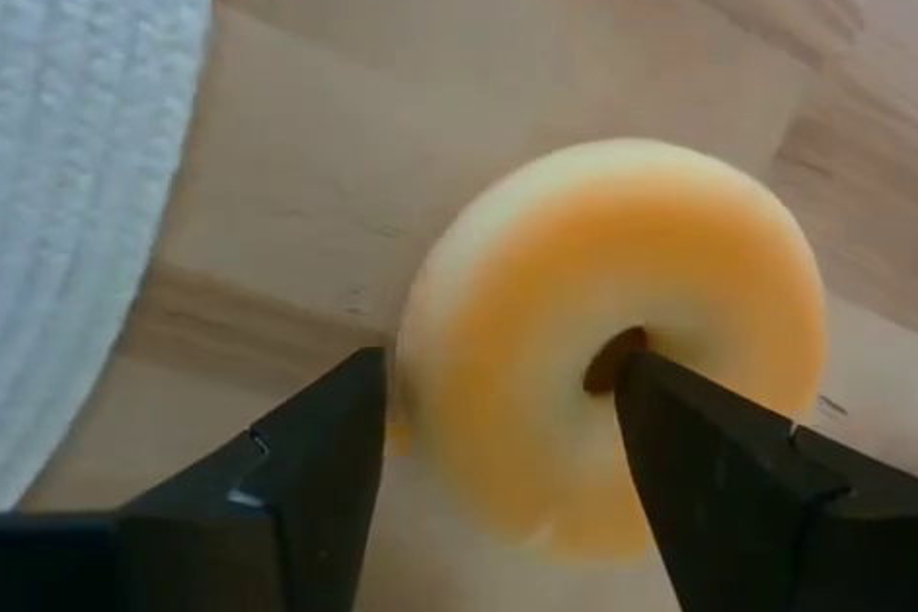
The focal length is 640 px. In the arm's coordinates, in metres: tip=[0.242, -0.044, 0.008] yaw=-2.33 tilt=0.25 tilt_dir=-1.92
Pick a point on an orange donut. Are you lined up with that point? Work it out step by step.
Orange donut: pixel (614, 347)
Going straight down, the gripper lands at: (516, 382)
Gap right in the picture ≈ 0.018 m
Gap up in the picture ≈ 0.006 m
Picture right, in the arm's axes = (cos(yaw), sin(yaw)) = (cos(-2.33), sin(-2.33)) = (-0.688, -0.725)
Picture up, in the arm's axes = (-sin(yaw), cos(yaw)) = (0.725, -0.688)
Move = gap right × picture right + gap up × picture up = 0.018 × (-0.688, -0.725) + 0.006 × (0.725, -0.688) = (-0.008, -0.017) m
Goal = tip + move = (0.242, -0.044) + (-0.008, -0.017) = (0.234, -0.061) m
Distance to move = √((-0.008)² + (-0.017)²) = 0.019 m
Lined up (within 0.02 m)? 0.019 < 0.02, so yes
